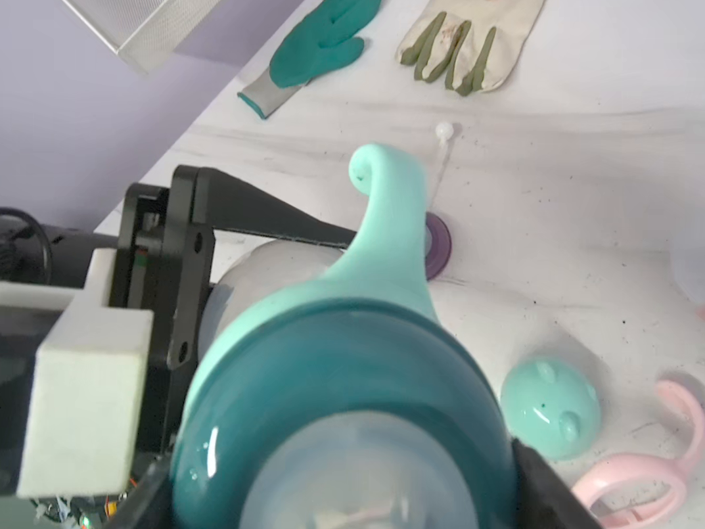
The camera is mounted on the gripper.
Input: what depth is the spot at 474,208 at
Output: 0.430 meters
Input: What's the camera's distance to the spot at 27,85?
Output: 0.508 meters
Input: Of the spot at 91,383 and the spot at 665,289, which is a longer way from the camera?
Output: the spot at 665,289
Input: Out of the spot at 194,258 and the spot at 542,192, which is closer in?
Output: the spot at 194,258
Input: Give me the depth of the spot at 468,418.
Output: 0.081 meters
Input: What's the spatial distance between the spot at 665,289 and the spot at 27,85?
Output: 0.690 meters
